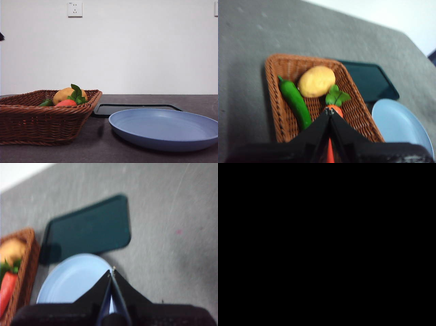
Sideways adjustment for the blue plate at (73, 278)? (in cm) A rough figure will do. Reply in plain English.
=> Best guess: 9 centimeters left.
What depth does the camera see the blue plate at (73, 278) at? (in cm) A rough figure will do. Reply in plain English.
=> 35 centimeters or so.
